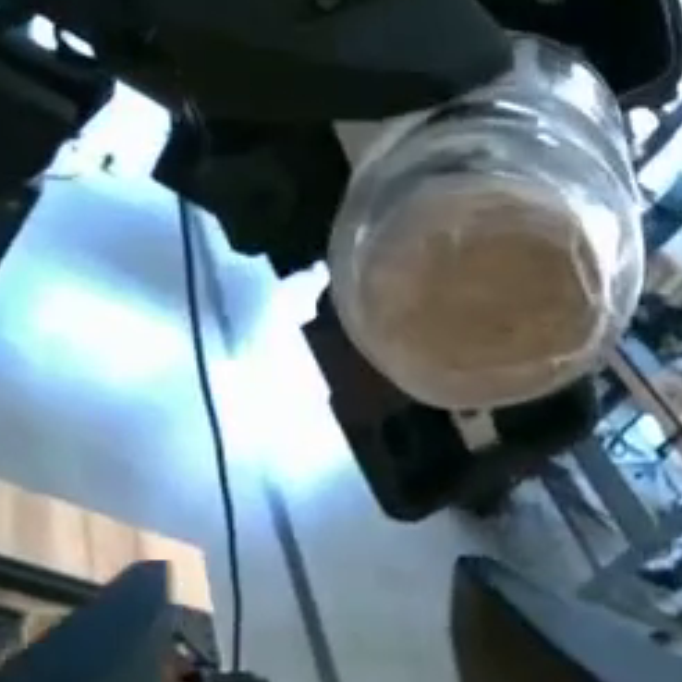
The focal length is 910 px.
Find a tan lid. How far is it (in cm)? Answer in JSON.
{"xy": [486, 253], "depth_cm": 10.8}
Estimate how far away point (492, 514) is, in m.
3.901
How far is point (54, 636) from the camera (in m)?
0.084
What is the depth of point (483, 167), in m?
0.106
